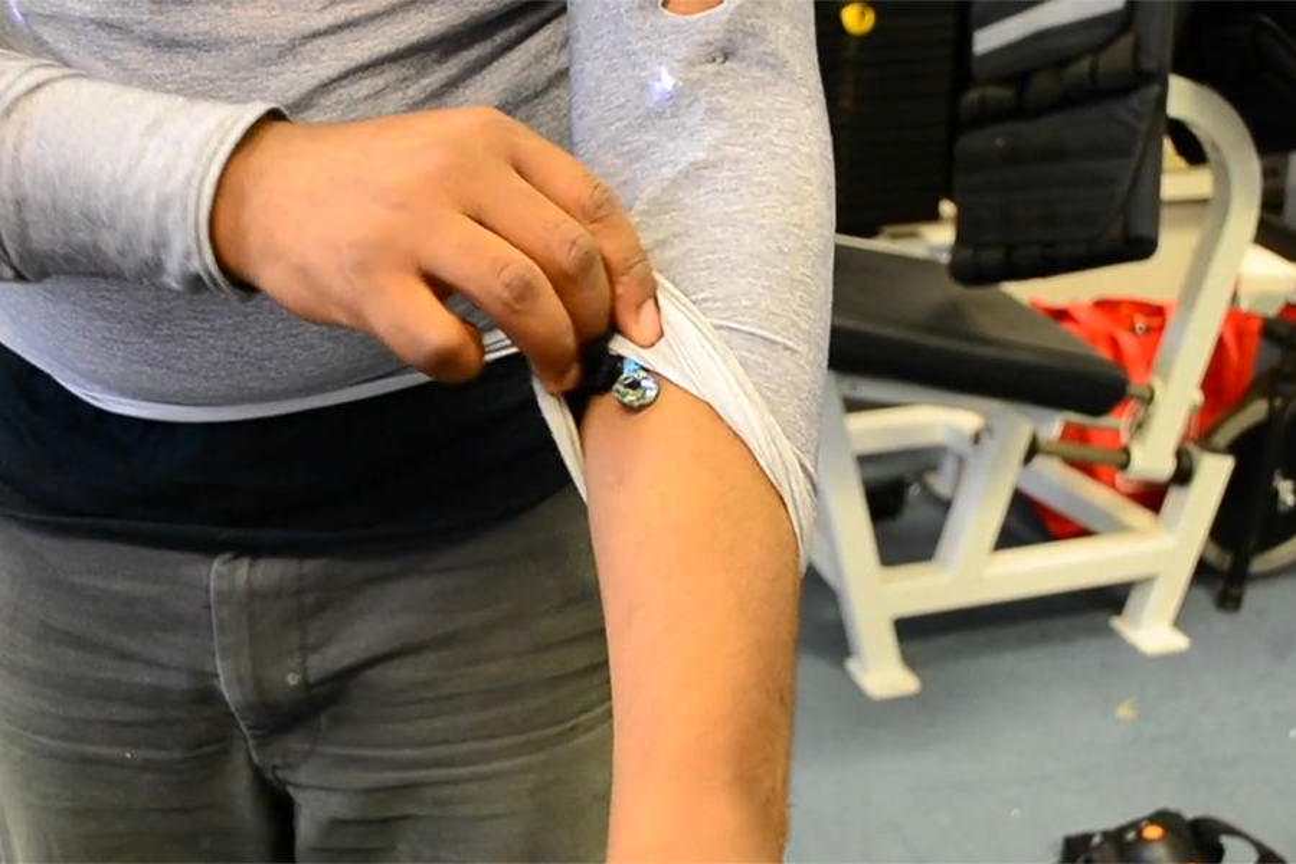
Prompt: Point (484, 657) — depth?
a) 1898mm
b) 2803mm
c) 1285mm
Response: c)

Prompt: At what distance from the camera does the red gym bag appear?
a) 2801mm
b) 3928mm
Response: a)

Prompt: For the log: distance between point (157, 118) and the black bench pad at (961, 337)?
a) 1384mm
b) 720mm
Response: a)

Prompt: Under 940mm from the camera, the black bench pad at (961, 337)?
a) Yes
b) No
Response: b)

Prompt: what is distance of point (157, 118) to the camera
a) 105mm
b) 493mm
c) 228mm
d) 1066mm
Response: d)

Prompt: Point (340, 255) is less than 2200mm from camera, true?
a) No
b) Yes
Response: b)

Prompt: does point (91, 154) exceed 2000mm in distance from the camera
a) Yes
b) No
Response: b)

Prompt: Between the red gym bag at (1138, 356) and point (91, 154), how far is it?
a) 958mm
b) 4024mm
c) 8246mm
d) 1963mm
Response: d)

